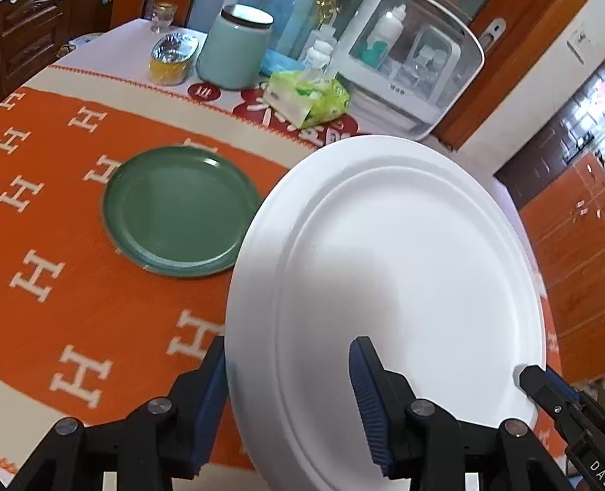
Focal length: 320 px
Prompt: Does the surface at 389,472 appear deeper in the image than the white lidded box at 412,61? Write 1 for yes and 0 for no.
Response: 0

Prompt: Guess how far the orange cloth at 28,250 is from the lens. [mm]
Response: About 237 millimetres.

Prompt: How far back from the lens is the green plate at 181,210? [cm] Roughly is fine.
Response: About 33 centimetres.

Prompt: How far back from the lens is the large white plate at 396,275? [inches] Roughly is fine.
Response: About 6 inches.

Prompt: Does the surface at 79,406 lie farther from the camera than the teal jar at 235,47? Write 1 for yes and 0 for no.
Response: 0

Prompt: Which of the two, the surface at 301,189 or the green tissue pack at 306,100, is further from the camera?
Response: The green tissue pack at 306,100.

